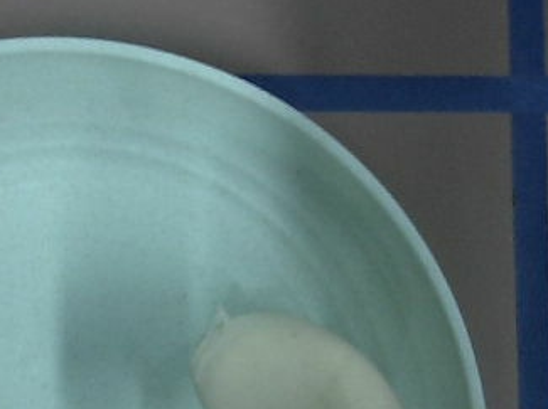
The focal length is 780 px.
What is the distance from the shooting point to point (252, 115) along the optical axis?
0.18 m

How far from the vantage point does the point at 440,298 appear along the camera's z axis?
0.18m

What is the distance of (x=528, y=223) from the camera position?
213 mm

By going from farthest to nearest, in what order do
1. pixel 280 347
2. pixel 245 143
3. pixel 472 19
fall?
1. pixel 472 19
2. pixel 245 143
3. pixel 280 347

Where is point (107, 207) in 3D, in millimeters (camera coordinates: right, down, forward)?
(-43, 1, 197)

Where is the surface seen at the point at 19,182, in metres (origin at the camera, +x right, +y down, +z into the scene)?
(-0.064, -0.006, 0.194)

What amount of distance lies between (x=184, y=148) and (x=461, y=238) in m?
0.08

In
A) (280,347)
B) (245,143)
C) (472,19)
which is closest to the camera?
(280,347)

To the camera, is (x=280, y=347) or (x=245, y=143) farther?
(x=245, y=143)

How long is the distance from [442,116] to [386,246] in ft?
0.15

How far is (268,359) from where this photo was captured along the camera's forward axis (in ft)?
0.55

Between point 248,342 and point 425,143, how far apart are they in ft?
0.25

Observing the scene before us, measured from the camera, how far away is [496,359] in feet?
0.69

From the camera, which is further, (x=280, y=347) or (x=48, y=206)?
(x=48, y=206)

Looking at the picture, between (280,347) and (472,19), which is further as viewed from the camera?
(472,19)

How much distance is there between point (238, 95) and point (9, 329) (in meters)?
0.08

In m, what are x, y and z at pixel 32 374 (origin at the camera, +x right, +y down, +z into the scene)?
(-0.061, 0.043, 0.195)

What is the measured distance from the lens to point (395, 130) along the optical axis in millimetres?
209

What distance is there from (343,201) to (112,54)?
0.209ft

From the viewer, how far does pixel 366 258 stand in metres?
0.19

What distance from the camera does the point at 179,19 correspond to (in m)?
0.20

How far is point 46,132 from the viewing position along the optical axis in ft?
0.63

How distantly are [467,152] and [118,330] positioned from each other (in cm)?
10.4
